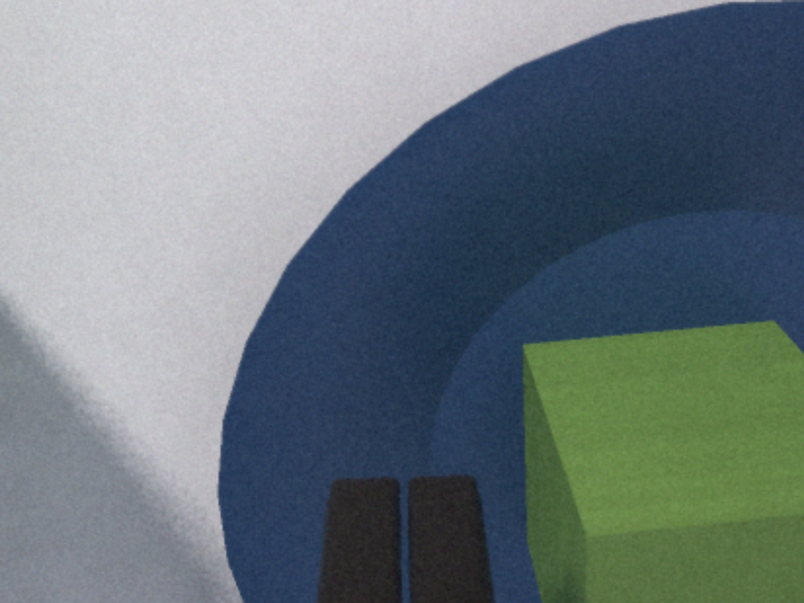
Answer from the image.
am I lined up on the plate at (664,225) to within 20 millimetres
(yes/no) No.
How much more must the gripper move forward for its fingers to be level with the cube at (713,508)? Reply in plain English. Estimated 25 millimetres.
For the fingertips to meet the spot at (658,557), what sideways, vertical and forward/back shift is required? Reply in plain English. It's 40 millimetres to the right, 28 millimetres down and 21 millimetres forward.
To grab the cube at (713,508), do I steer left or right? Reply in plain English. For the cube at (713,508), it's right.
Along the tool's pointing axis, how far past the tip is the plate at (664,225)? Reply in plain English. The plate at (664,225): 77 millimetres.
